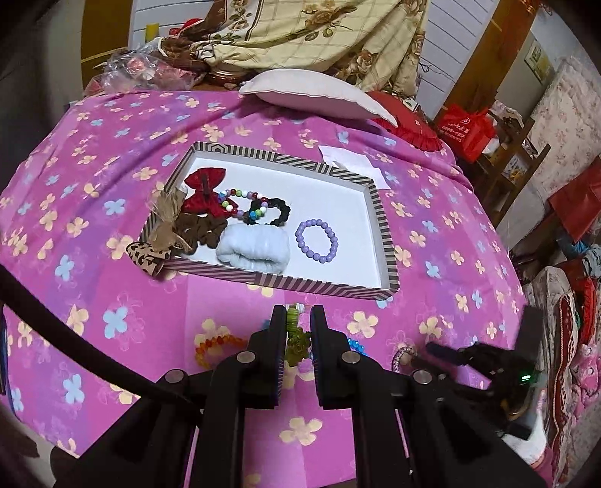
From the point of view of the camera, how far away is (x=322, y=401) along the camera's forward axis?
6.2 centimetres

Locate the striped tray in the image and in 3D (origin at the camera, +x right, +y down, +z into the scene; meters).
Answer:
[379,210], at (0.132, -0.056, 0.370)

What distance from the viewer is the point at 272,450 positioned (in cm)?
16.6

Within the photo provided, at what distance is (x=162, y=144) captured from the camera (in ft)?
1.186

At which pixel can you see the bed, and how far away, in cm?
(224,123), 46.3 cm

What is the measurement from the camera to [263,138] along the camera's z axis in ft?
1.481

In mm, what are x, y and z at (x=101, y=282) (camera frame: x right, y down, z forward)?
(-248, 45, 209)

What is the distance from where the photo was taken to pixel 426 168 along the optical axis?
2.050 feet

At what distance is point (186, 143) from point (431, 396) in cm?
49.9

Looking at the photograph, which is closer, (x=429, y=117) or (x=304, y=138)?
(x=304, y=138)

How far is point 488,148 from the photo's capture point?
3.045ft

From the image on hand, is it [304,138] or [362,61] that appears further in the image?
[362,61]

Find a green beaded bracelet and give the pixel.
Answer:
(296, 339)

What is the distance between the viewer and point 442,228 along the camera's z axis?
0.461 meters

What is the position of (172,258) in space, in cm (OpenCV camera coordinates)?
(-13.8, 1.4, 22.4)

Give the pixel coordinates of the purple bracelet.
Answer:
(317,241)

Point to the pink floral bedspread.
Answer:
(110,131)

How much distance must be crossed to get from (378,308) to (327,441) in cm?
18.8

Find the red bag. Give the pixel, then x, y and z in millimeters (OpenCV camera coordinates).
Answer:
(468,129), at (920, -640, 916)

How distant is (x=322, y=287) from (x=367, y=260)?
108 millimetres

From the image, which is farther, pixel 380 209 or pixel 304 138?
pixel 304 138

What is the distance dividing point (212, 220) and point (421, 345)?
0.335 meters

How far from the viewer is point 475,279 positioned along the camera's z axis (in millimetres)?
401
